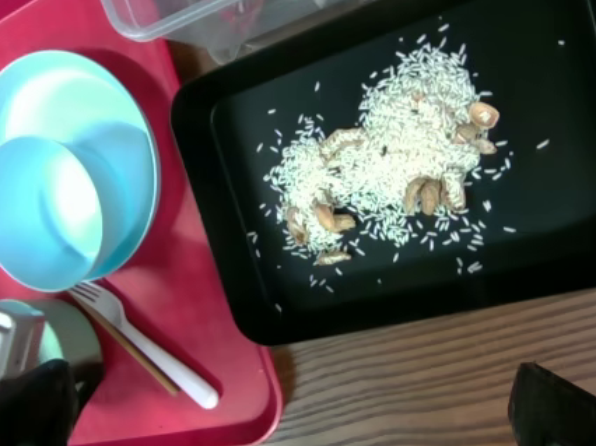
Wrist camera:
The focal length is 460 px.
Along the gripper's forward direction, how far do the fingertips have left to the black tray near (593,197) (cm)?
18.0 cm
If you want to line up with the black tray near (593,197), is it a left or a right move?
Right
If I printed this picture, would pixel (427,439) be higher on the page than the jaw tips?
No
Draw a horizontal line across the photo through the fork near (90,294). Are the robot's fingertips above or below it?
Below
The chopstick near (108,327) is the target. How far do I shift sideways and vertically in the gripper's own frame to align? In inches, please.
Left by 6.4 in, down by 7.1 in
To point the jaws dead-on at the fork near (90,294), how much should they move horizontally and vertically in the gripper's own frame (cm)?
Left by 17.7 cm, down by 15.2 cm
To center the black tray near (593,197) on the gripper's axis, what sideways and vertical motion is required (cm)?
Right by 18.0 cm, down by 3.1 cm
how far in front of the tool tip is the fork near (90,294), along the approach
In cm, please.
25.5 cm
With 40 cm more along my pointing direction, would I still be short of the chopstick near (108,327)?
No
